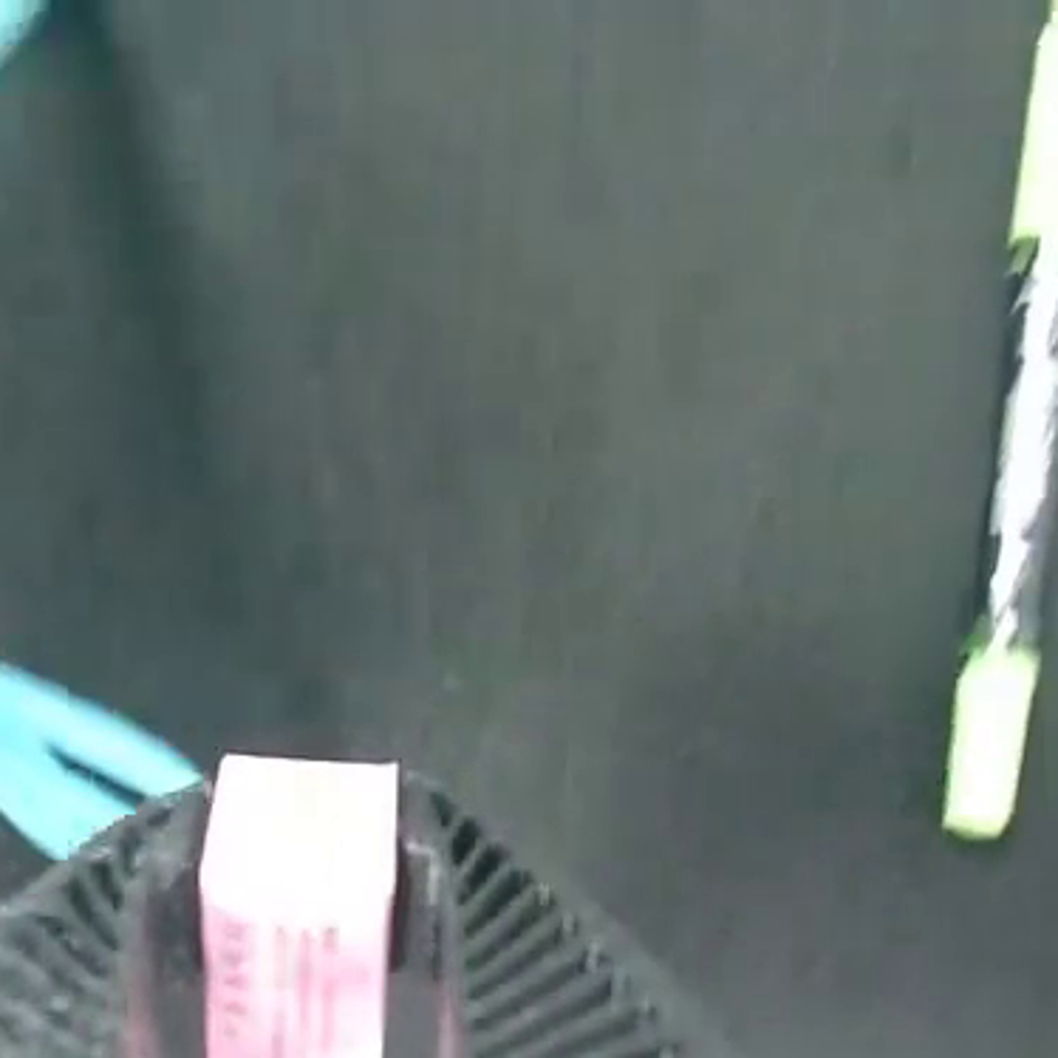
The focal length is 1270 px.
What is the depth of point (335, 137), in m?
0.228
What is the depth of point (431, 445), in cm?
22.2
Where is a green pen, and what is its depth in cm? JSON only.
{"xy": [1025, 482], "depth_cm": 21.7}
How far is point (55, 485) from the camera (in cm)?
22.3
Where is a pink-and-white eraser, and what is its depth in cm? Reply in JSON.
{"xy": [301, 997], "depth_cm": 11.9}
